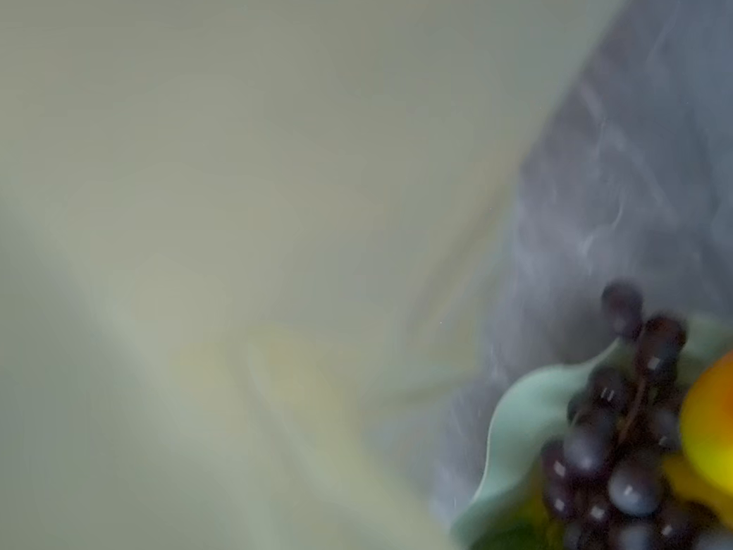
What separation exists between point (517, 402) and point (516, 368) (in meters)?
0.060

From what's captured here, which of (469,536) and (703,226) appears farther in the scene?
(703,226)

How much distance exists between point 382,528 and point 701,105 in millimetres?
305

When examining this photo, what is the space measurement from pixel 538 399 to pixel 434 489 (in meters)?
0.098

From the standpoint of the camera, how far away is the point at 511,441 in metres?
0.222

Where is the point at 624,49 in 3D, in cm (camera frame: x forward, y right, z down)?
(29.5, 16.5, -13.5)

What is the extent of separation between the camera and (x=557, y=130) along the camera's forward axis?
0.981 ft

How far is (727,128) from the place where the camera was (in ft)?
0.897

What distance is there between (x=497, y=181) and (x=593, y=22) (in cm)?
11.6

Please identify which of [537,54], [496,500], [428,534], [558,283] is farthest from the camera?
[537,54]

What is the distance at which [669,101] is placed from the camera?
0.284 meters

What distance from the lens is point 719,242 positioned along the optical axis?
266 mm

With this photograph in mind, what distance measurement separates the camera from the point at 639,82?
290 millimetres

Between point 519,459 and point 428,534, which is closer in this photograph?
point 519,459

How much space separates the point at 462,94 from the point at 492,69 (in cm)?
2.5

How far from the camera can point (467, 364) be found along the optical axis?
11.49 inches

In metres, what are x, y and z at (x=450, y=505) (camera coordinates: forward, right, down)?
(0.281, 0.051, 0.129)

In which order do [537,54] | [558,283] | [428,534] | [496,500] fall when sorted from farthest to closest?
[537,54], [558,283], [428,534], [496,500]

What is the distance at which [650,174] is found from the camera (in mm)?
281

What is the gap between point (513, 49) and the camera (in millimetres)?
313

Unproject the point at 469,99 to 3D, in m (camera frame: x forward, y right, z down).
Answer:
(0.315, 0.070, -0.110)

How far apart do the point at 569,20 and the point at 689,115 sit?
0.312 feet
